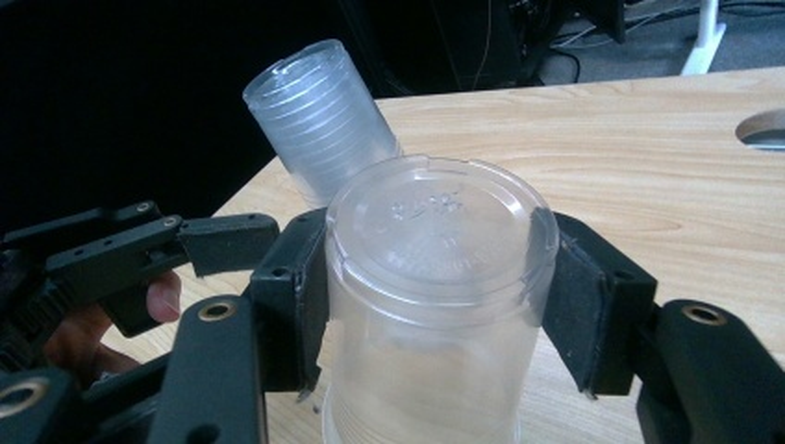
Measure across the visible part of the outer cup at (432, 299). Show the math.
Actual span ≈ 4.5 cm
Opposite edges: (329, 299), (544, 301)
Apparent span = √((544 - 329)² + (301 - 299)²) = 215 px
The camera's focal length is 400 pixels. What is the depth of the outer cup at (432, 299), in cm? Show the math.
Depth = focal length · actual span / apparent span = 400 · 4.5 / 215 = 8.4 cm
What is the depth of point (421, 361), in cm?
8.0
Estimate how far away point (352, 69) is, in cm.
17.4
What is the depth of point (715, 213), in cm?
24.9
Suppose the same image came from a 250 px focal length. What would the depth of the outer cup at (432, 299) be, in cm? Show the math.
Depth = focal length · actual span / apparent span = 250 · 4.5 / 215 = 5.2 cm
